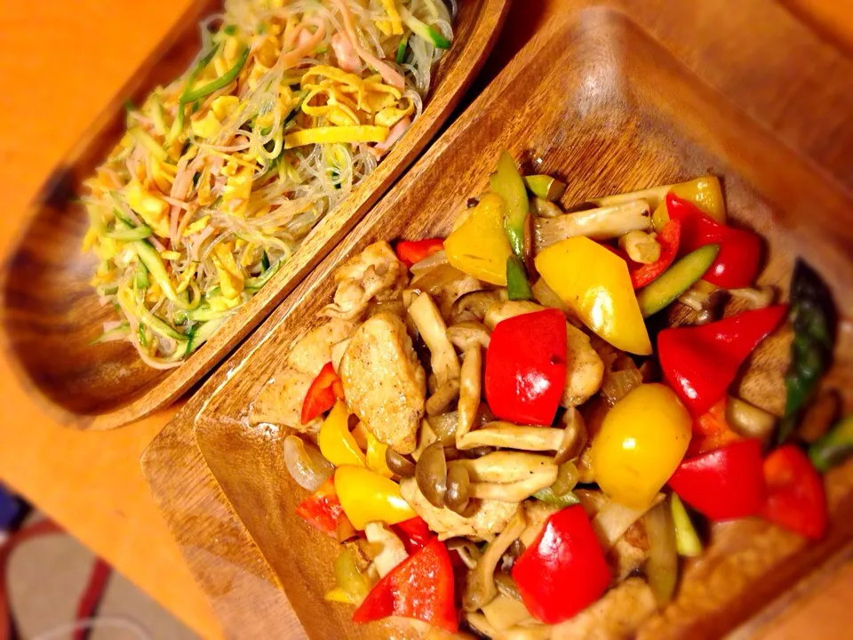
the asparagus spear @ 806,344 vs the shimeji mushroom @ 530,436 farther	The shimeji mushroom
the yellow bell pepper piece @ 641,444 aperture needed	2.7 centimeters
camera depth of the seared chicken chunk @ 385,381	27.3 centimeters
the seared chicken chunk @ 385,381 - width	2.9 centimeters
the asparagus spear @ 806,344 real width	1.1 centimeters
